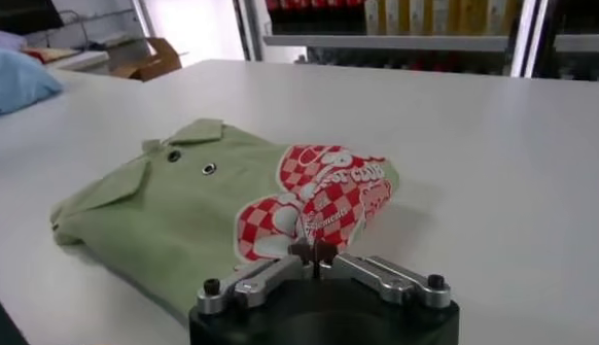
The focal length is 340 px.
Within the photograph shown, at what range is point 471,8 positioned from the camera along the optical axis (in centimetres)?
91.4

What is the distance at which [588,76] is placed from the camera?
36.53 inches

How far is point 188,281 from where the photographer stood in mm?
249

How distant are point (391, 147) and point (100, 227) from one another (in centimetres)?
29.2

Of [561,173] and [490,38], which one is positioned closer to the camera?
[561,173]

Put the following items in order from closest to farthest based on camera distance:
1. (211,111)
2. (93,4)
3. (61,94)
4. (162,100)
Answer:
(211,111) → (162,100) → (61,94) → (93,4)

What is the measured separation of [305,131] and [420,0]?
78.2 centimetres

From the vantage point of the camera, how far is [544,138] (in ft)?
1.118

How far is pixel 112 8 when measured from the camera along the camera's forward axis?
2.698 meters

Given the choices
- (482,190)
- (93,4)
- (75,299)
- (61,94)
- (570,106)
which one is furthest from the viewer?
(93,4)

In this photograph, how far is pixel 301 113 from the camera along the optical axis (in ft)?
1.590

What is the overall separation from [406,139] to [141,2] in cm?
297.7

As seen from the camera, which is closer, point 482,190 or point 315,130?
point 482,190

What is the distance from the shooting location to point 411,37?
101.7 cm

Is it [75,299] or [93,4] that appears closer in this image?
[75,299]

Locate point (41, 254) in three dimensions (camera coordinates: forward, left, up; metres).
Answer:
(0.296, 0.226, -0.072)

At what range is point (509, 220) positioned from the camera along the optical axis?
0.255 m

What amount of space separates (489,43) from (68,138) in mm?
995

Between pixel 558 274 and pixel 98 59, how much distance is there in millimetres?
1433

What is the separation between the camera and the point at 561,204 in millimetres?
261

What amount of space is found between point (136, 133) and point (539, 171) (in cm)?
51.8

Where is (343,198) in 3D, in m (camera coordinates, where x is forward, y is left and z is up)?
(0.244, -0.032, -0.019)

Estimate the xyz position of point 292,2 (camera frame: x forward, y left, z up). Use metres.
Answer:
(1.227, 0.024, 0.619)
